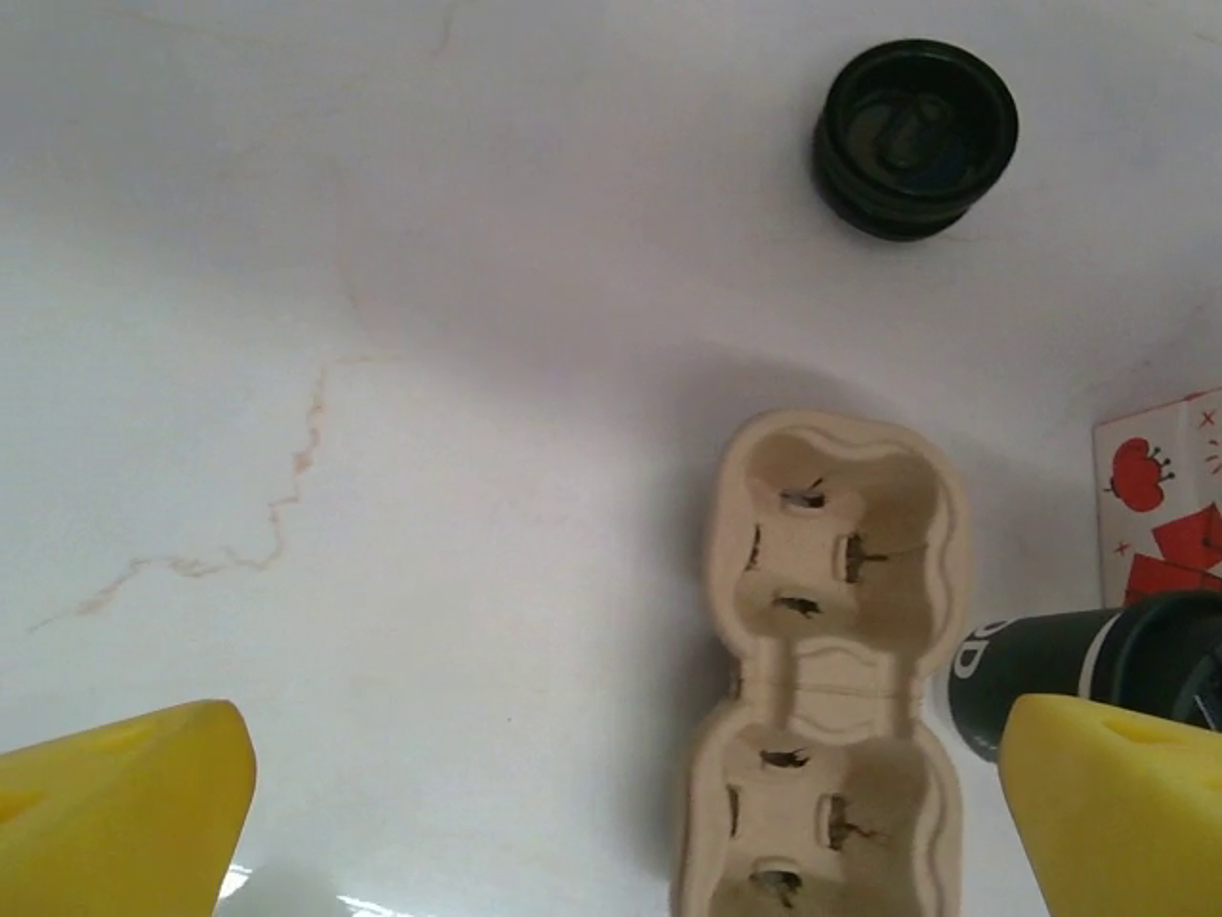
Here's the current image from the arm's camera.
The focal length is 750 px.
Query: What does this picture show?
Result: A beige molded cup carrier, a round black lid, a dark cylindrical container and a red and white patterned item sit on a pale marbled surface, with two yellow gripper fingers at the lower edges.
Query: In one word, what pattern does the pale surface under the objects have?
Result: Marbled
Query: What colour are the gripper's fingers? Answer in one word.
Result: Yellow
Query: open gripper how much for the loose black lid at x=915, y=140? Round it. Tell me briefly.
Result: Probably around 3in.
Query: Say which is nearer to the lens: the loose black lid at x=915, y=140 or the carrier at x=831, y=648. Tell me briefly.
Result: The carrier is closer to the camera.
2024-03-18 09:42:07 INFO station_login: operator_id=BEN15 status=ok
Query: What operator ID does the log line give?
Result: BEN15
